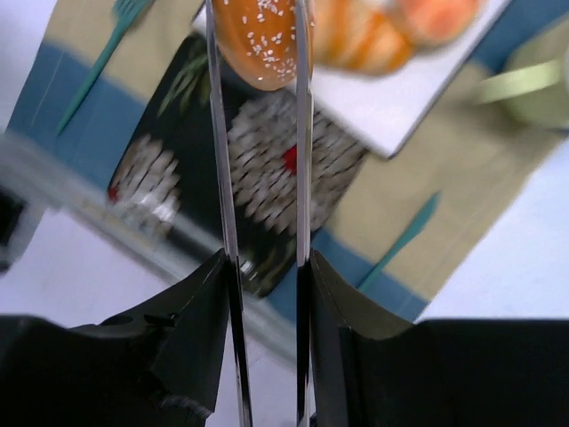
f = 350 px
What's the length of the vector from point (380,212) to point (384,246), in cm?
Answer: 3.7 cm
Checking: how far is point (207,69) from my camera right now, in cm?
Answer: 31.3 cm
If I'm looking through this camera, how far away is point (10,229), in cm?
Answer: 38.8 cm
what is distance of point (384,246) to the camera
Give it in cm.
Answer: 34.8 cm
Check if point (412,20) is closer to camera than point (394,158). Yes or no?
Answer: yes
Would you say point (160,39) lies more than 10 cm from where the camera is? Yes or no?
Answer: yes
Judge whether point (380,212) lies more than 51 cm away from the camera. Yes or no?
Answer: no
